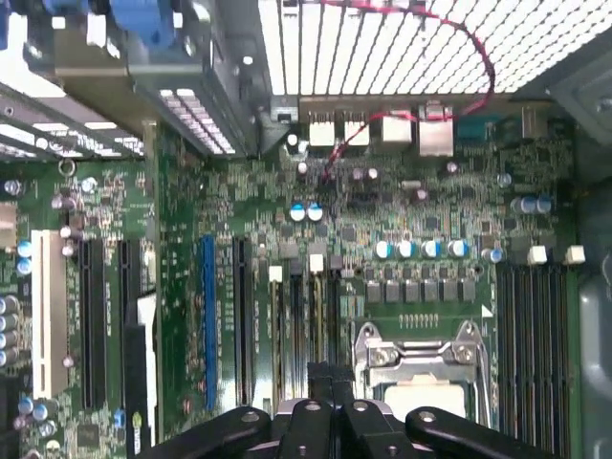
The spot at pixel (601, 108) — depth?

Approximately 14.5 centimetres.

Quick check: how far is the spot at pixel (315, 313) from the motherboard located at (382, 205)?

~7.0 centimetres

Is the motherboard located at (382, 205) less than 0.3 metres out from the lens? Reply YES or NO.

YES

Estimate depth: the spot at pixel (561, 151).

Approximately 21.1 centimetres.

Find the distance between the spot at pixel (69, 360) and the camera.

Roughly 19.3 centimetres from the viewpoint.

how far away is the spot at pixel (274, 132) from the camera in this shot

The depth is 20.4 centimetres.

